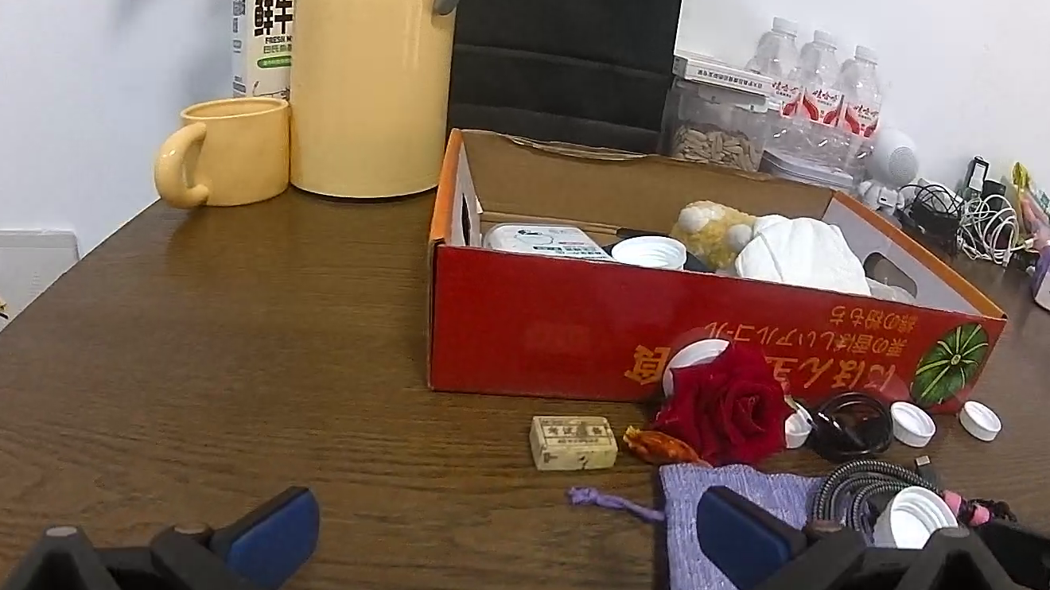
Please tell me the depth of the small tan block as seen from the camera. Answer in cm. A rough figure will do. Return JSON.
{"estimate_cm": 23}
How long is the small tan block, as best you can tell? Answer in cm. A rough figure will do. Return JSON.
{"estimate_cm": 3}
Find the depth of the red box. Answer in cm. A rough figure will do. Return JSON.
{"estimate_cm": 25}
